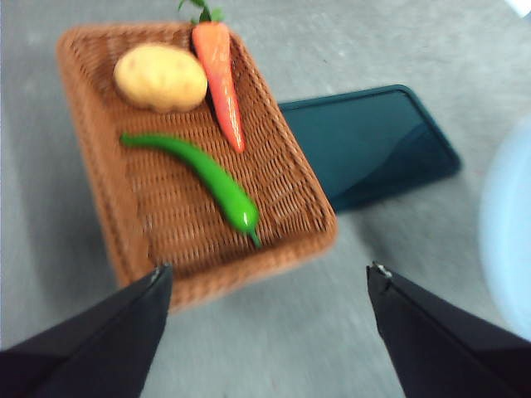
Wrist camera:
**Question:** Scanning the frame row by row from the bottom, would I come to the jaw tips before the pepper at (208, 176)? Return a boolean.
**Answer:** True

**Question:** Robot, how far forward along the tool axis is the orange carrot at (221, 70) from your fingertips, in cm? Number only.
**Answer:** 31.8

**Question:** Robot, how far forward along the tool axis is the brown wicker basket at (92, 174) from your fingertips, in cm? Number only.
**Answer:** 18.1

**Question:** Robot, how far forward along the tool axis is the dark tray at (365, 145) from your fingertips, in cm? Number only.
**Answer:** 37.5

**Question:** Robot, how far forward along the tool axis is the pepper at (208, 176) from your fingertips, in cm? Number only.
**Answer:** 23.7

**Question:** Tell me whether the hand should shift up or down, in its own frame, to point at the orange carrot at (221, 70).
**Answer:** up

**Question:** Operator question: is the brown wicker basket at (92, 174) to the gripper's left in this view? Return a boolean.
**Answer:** True

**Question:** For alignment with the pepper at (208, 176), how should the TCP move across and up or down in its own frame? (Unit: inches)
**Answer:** left by 2.4 and down by 1.4

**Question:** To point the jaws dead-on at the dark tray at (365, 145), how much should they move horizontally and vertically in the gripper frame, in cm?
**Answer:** right by 12.3 and down by 3.5

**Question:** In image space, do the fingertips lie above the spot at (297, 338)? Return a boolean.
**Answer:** True

